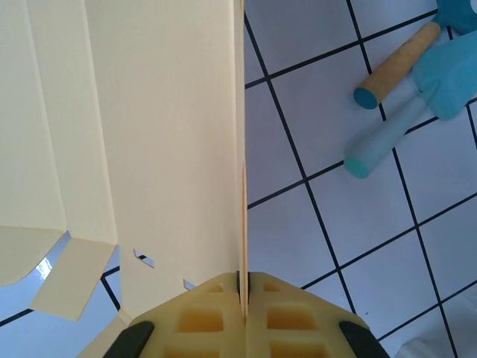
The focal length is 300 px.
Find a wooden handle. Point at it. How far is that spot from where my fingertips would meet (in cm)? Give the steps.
Where the fingertips would meet: pixel (244, 290), depth: about 9.3 cm
Wooden handle: pixel (383, 80), depth: about 26.1 cm
Ahead = object depth - fingertip depth = 26.1 - 9.3 = 16.8 cm
Right of the fingertips: about 12.8 cm
Down from the fingertips: about -12.5 cm
Total distance = sqrt(ahead^2 + right^2 + down^2) = sqrt(16.8^2 + 12.8^2 + (-12.5)^2) = 24.5 cm
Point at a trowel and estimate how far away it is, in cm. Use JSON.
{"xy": [444, 74], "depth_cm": 28.8}
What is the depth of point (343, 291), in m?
0.302
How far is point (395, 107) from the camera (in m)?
0.289
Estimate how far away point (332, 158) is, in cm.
28.3
